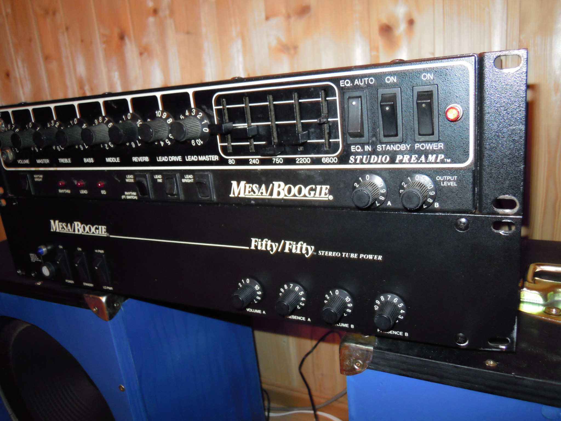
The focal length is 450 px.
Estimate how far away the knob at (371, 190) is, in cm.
27.6
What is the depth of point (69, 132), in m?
0.37
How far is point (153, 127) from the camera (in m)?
0.33
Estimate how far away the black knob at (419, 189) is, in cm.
26.3
